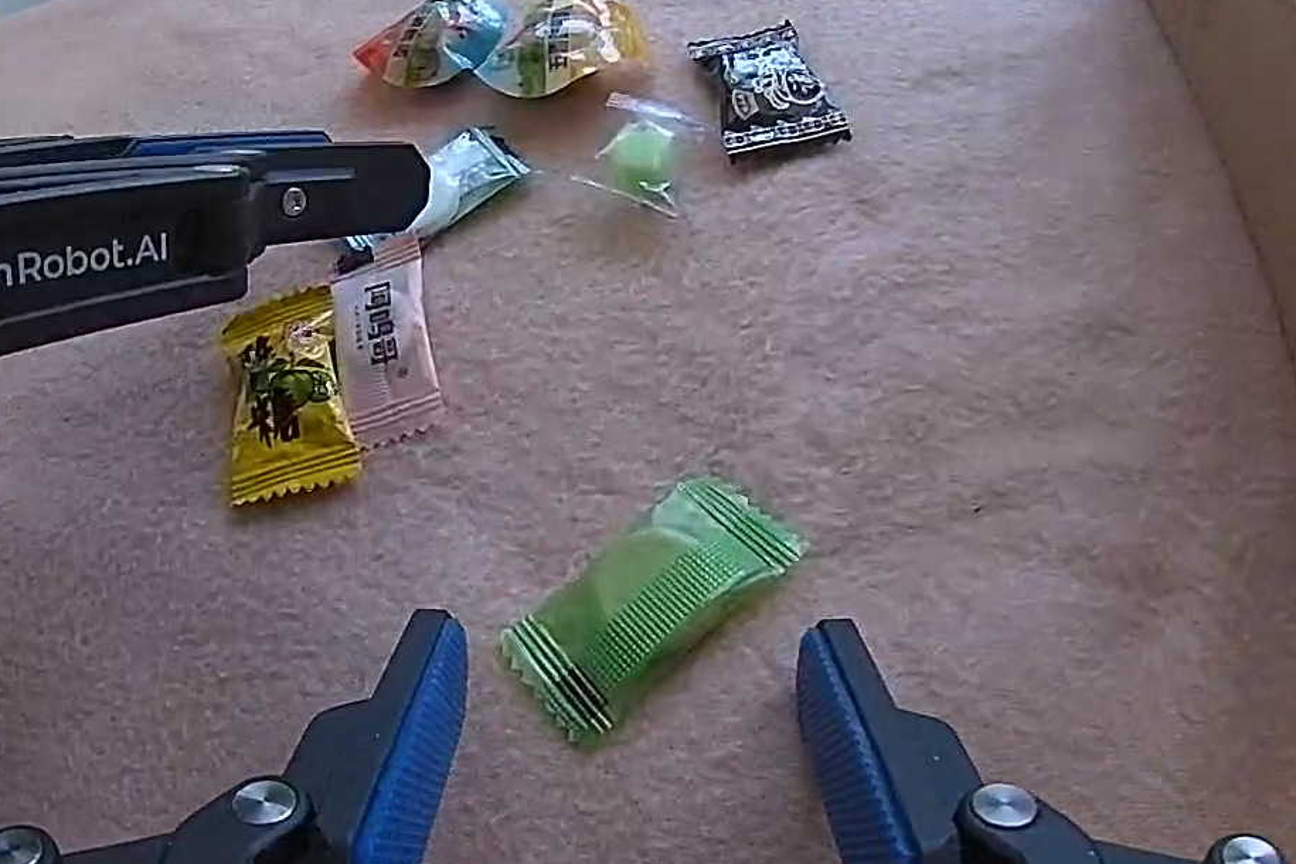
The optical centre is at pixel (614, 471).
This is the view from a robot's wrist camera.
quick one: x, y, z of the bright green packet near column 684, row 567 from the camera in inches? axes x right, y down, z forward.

(0.4, 0.9, 5.2)

